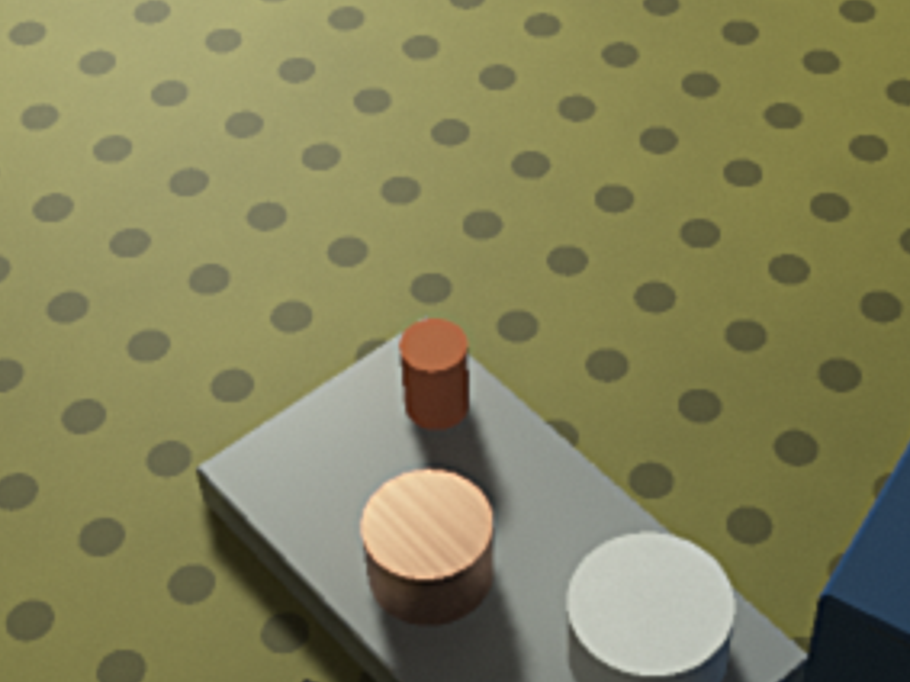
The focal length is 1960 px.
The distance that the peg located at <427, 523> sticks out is 0.6 in.
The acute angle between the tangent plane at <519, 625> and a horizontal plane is 0 degrees.
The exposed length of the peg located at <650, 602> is 0.6 in.
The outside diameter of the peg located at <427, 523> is 0.9 in.
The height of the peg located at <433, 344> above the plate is 0.7 in.
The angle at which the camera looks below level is 50 degrees.
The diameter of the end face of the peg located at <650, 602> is 1.1 in.
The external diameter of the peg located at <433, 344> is 0.5 in.
